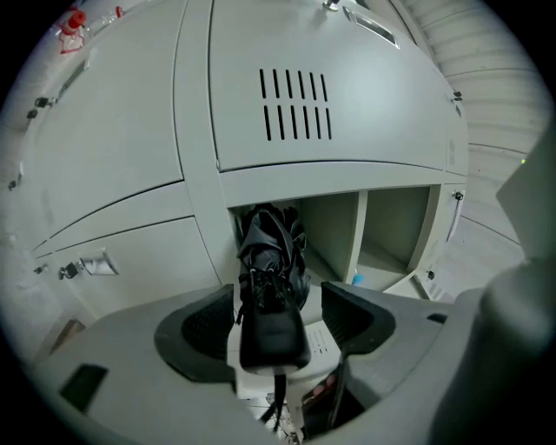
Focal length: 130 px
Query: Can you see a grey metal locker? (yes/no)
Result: Yes.
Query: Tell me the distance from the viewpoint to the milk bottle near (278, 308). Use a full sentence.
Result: There isn't a milk bottle in this view.
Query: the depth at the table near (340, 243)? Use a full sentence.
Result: I'd need a view that shows the table, and this one doesn't.
